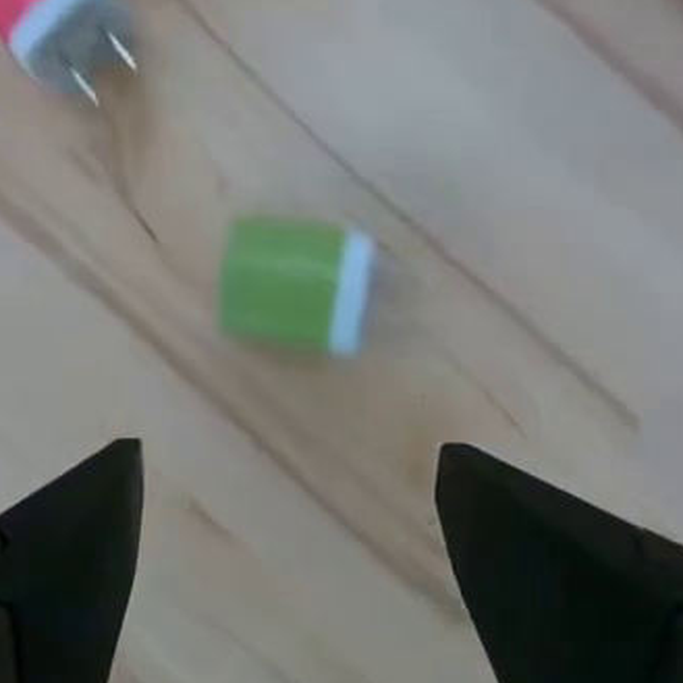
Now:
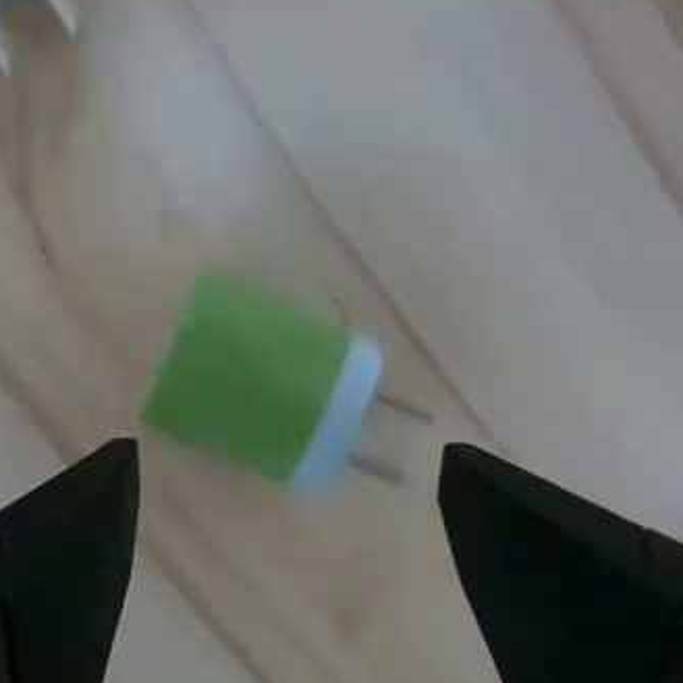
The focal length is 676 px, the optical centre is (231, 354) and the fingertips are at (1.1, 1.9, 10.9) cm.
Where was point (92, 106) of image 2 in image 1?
[158, 119]
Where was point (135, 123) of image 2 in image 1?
[190, 125]
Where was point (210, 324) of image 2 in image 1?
[244, 247]
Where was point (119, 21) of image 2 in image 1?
[169, 60]
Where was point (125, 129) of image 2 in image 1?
[183, 130]
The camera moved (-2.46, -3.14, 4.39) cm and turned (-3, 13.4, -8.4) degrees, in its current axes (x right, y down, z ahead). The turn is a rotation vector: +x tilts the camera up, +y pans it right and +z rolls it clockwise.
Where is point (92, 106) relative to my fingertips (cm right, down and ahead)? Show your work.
Match in image 1: (158, 119)
Lens distortion: small
Corrected for the turn = (158, 119) rotated by (3, -13.4, 8.4) degrees = (29, 45)
Disparity in x = 29 - 92 = -63 px
Pixels from centre = 29 - 231 = -202 px
Depth = (focal length * move right - pixels from centre * move ahead) / disparity = (676 * (-2.46) - (-202) * 4.39) / (-63) = (-1662.96 - (-886.78)) / (-63) = -776.18 / (-63) = 12.3 cm
Right of the camera = (x - centre x) * depth / focal length = (92 - 231) * 12.3 / 676 = -2.5 cm
Down from the camera = (y - centre y) * depth / focal length = (106 - 354) * 12.3 / 676 = -4.5 cm
Offset = (right, down, depth) - fingertips = (-2.5, -4.5, 12.3) - (1.1, 1.9, 10.9) = (-3.6, -6.4, 1.4) cm
Between the fingers? no
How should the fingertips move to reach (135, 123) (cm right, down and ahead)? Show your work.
Match in image 1: (190, 125)
Lens distortion: small
Corrected for the turn = (190, 125) rotated by (3, -13.4, 8.4) degrees = (64, 60)
Disparity in x = 64 - 135 = -71 px
Pixels from centre = 64 - 231 = -167 px
Depth = (focal length * move right - pixels from centre * move ahead) / disparity = (676 * (-2.46) - (-167) * 4.39) / (-71) = (-1662.96 - (-733.13)) / (-71) = -929.83 / (-71) = 13.1 cm
Right of the camera = (x - centre x) * depth / focal length = (135 - 231) * 13.1 / 676 = -1.9 cm
Down from the camera = (y - centre y) * depth / focal length = (123 - 354) * 13.1 / 676 = -4.5 cm
Offset = (right, down, depth) - fingertips = (-1.9, -4.5, 13.1) - (1.1, 1.9, 10.9) = (-3.0, -6.4, 2.2) cm
Between the fingers? no
